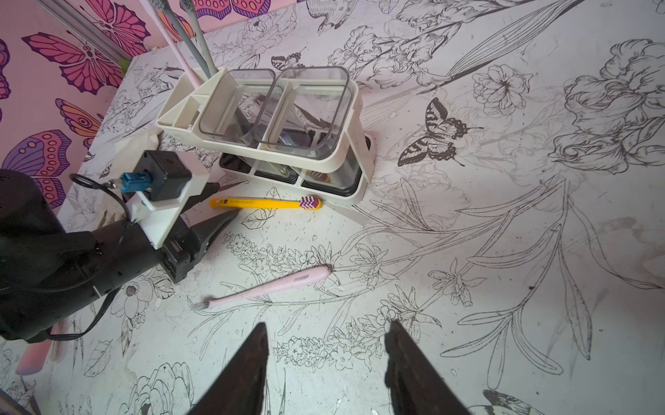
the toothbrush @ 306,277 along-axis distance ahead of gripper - 5.3in
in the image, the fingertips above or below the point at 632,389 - above
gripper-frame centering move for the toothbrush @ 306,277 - left: 1.0in, down: 3.8in
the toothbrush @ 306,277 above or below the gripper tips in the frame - above
